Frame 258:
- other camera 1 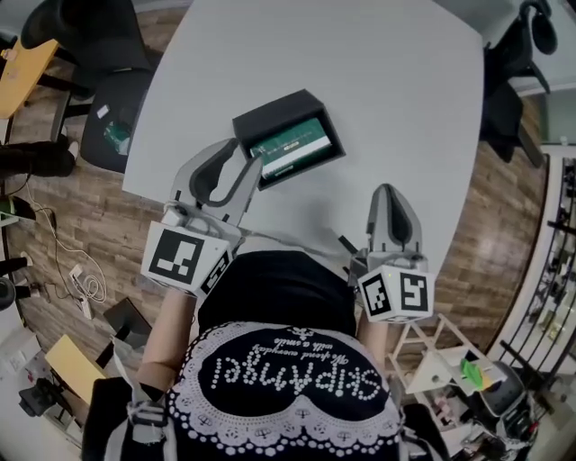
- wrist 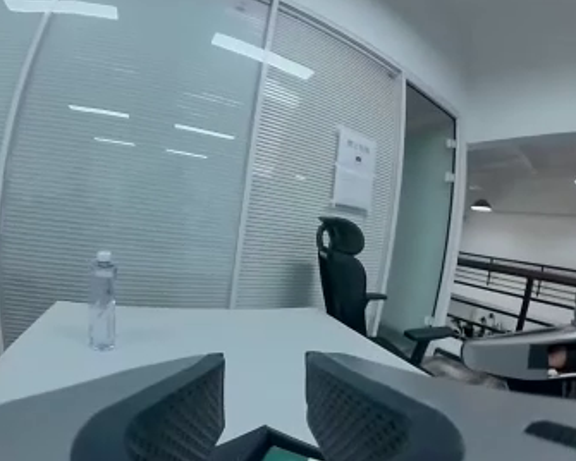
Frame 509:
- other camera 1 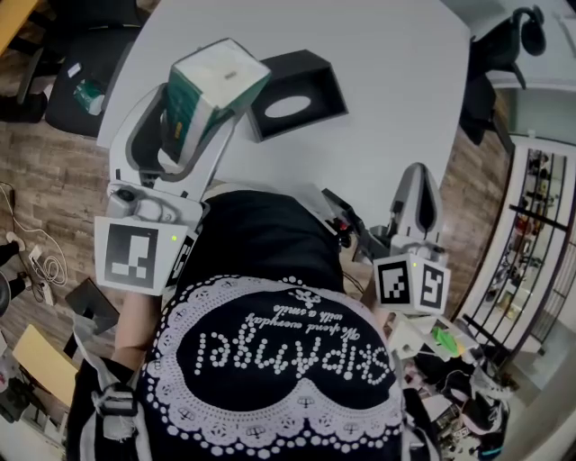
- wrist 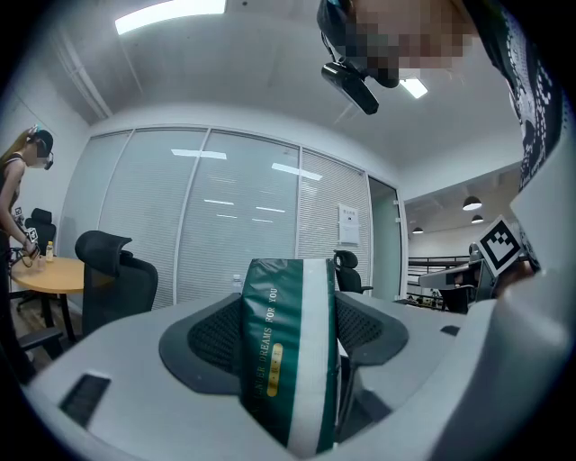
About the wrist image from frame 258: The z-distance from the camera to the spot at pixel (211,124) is 1.117 m.
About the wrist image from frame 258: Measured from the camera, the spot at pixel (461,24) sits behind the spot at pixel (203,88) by 1.162 m.
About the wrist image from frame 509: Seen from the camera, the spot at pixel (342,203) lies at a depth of 1.595 m.
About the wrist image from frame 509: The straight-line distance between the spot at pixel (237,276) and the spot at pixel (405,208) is 3.400 m.
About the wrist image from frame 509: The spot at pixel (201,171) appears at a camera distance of 1.158 m.
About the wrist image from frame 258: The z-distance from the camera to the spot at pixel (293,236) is 1.379 m.
